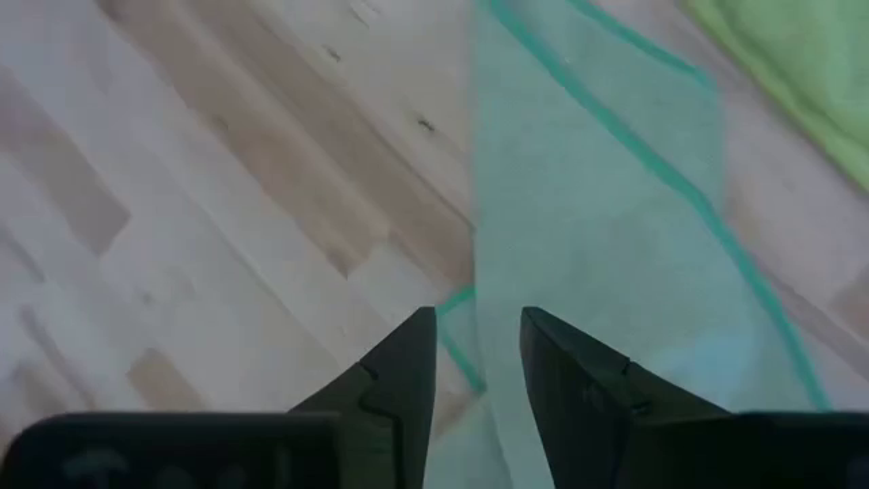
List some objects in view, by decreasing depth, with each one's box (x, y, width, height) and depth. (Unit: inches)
1. teal cloth: [425, 394, 87, 95]; 10.3 in
2. teal cloth: [441, 0, 386, 489]; 9.5 in
3. lime green cloth: [686, 0, 183, 190]; 8.2 in

